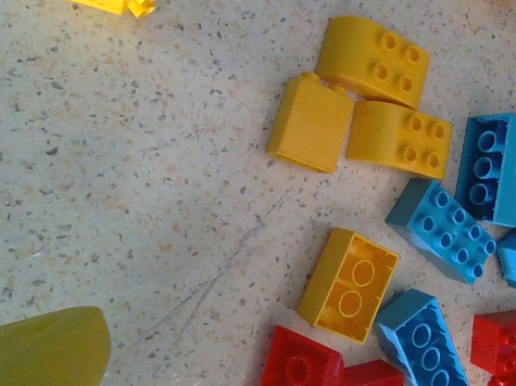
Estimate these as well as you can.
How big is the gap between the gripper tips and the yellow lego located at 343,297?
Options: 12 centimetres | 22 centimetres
12 centimetres
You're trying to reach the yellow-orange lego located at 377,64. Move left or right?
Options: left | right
right
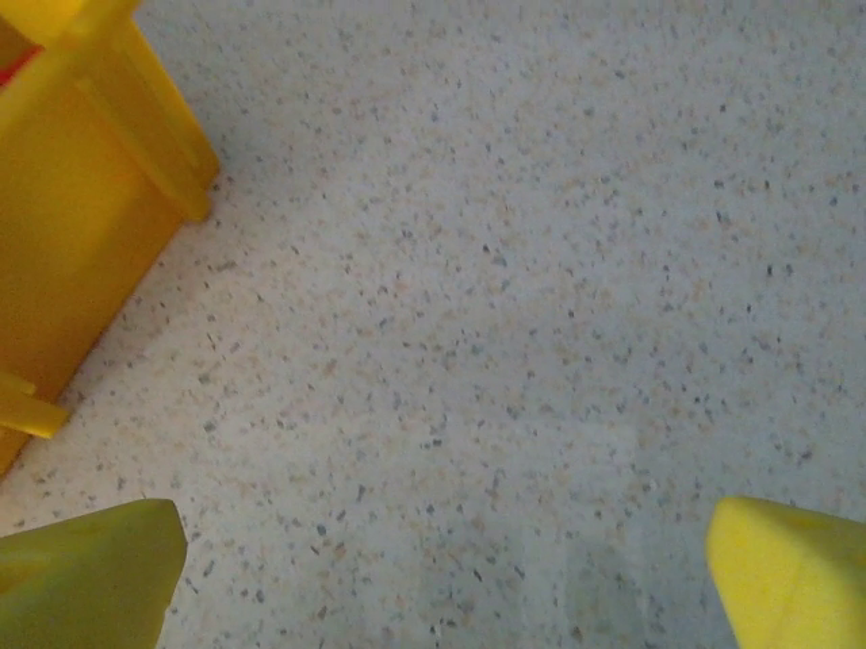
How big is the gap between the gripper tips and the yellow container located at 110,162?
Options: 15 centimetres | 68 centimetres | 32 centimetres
15 centimetres
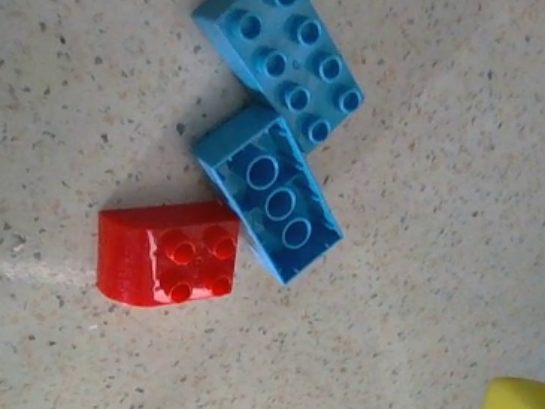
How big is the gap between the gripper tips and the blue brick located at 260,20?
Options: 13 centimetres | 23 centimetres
13 centimetres
